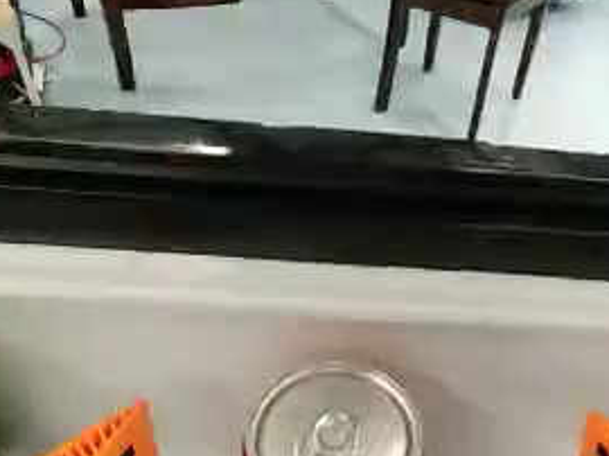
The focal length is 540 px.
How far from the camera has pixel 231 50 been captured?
7.523 feet

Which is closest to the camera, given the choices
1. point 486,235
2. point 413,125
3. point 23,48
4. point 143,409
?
point 486,235

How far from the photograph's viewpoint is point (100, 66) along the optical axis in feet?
6.935

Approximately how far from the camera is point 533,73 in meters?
2.232

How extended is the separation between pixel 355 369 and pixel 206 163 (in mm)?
81

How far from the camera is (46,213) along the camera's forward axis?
0.518 feet

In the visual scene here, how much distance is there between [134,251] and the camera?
0.163 m

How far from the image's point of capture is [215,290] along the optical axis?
0.525 ft

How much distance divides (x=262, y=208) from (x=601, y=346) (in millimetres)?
124

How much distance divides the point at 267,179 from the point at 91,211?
4.9 centimetres

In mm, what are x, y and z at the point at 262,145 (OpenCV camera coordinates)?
(-10, -21, 149)

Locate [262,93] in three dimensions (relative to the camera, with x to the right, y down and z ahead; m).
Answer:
(-0.132, -0.459, 2.005)

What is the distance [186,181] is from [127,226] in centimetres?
2.3

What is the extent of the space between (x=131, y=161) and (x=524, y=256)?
0.359 ft

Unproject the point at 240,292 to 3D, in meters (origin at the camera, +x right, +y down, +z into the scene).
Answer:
(-0.018, 0.019, 0.159)

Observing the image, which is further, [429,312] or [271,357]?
[271,357]

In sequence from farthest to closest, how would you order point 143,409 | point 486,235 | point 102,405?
point 102,405
point 143,409
point 486,235

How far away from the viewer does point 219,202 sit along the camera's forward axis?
0.150m

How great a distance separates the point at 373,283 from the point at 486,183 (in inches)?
1.68

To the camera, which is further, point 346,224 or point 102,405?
point 102,405

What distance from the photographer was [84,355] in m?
0.199

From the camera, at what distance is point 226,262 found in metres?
0.161

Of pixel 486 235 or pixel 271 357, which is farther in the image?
pixel 271 357
